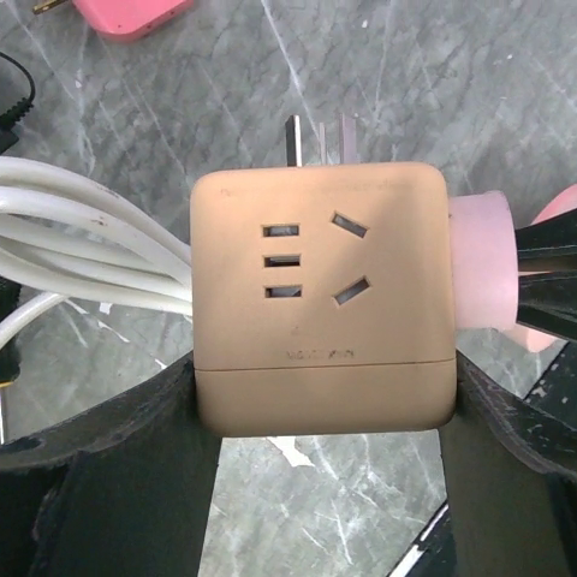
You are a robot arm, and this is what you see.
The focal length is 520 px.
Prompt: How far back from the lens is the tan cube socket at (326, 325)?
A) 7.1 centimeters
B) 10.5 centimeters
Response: B

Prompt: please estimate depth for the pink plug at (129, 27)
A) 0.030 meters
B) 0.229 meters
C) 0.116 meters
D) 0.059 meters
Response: B

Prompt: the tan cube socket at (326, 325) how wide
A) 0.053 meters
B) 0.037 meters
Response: A

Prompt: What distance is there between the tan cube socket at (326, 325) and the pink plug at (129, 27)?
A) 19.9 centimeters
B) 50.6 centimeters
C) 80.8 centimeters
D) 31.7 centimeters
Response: A

